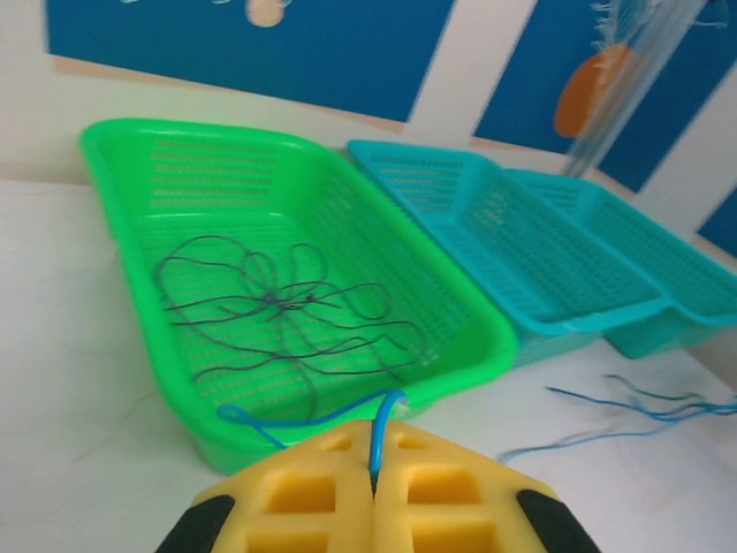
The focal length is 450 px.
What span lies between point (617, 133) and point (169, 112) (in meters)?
0.730

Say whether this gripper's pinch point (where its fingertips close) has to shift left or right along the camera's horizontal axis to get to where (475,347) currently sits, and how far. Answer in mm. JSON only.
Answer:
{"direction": "right", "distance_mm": 83}

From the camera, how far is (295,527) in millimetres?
59

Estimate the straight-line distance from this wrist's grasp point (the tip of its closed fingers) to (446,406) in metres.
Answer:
0.327

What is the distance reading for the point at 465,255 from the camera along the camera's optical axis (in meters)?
0.633

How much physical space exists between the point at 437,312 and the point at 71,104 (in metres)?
0.409

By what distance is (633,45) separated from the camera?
2.404 feet

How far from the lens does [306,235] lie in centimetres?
53.3

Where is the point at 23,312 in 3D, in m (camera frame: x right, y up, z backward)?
(-0.257, -0.027, -0.333)

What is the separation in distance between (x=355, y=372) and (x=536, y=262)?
1.123 ft

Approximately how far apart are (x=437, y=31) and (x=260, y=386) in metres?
0.476

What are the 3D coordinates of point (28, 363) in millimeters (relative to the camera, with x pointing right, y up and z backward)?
(-231, -59, -303)

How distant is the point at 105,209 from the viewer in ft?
0.993

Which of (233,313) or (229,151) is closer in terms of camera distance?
(233,313)

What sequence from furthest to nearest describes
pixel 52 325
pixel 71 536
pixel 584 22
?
pixel 584 22 → pixel 52 325 → pixel 71 536

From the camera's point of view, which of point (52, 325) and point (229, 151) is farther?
point (229, 151)

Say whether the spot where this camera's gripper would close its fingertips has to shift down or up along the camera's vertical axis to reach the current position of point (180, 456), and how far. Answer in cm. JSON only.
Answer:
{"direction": "down", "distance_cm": 8.1}

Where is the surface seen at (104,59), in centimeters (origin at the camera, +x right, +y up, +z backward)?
(-25.4, 20.8, -43.0)

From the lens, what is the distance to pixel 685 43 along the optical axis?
2.322 feet

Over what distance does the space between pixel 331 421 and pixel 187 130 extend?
352 mm

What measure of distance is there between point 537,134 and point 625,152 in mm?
171

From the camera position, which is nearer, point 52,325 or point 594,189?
point 52,325

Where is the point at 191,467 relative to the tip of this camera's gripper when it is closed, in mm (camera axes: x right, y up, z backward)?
(-114, -87, -193)

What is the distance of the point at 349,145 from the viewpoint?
54.7 centimetres

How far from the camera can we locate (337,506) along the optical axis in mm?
63

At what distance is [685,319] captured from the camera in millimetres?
492

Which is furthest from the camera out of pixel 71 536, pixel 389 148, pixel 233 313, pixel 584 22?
pixel 584 22
